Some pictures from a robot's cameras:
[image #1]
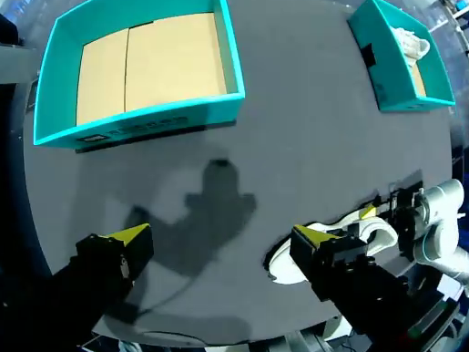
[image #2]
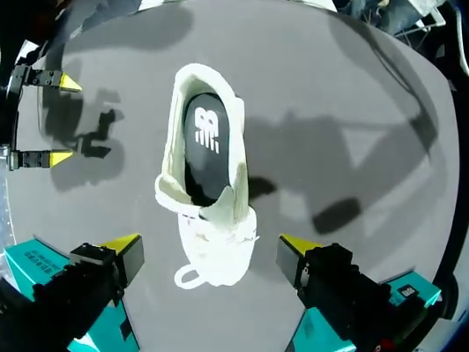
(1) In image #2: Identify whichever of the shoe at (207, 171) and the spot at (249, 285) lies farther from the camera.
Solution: the spot at (249, 285)
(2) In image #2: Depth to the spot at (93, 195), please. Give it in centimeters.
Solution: 28.6cm
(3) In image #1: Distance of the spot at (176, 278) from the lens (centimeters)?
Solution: 38.0cm
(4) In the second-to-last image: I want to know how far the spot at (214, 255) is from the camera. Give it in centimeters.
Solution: 38.2cm
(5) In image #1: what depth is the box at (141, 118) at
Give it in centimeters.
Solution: 23.3cm
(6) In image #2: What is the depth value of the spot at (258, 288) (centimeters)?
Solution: 28.8cm
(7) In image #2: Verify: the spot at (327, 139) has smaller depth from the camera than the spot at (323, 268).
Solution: no
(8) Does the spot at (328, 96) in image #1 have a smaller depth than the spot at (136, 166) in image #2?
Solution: no
